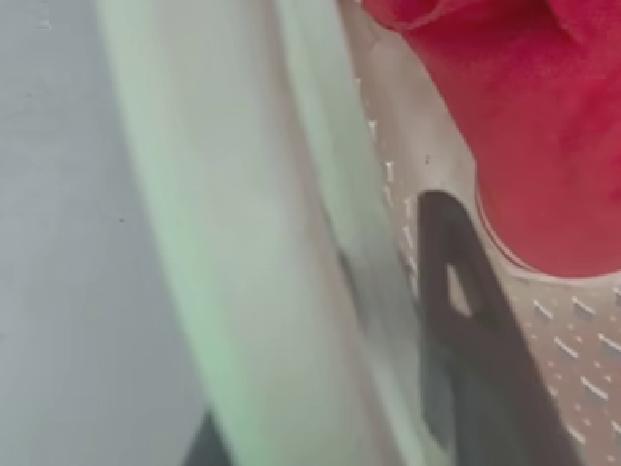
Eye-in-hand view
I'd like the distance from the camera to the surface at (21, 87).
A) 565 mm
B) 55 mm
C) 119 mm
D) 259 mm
D
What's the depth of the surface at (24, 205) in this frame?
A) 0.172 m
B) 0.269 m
B
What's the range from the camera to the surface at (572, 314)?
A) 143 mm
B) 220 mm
B
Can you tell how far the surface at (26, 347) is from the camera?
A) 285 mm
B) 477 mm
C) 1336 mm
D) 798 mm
A
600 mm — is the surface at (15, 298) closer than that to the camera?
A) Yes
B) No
A
